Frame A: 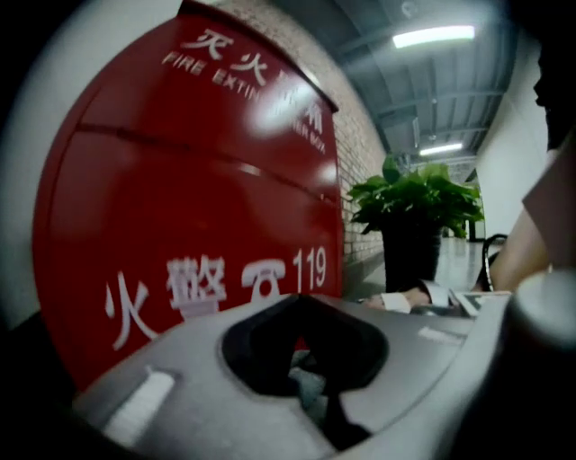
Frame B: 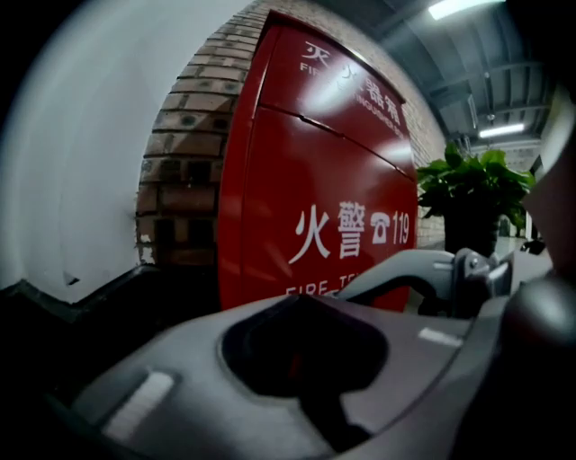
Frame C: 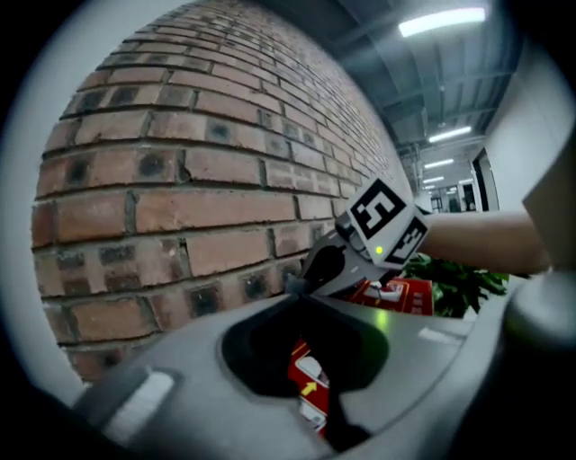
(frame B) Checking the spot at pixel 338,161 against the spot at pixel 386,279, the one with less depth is the spot at pixel 386,279.
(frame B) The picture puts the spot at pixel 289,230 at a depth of 11 cm.
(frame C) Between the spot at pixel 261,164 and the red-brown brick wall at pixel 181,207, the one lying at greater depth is the spot at pixel 261,164.
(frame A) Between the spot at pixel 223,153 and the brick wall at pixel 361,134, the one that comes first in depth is the spot at pixel 223,153.
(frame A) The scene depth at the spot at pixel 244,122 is 10 cm.
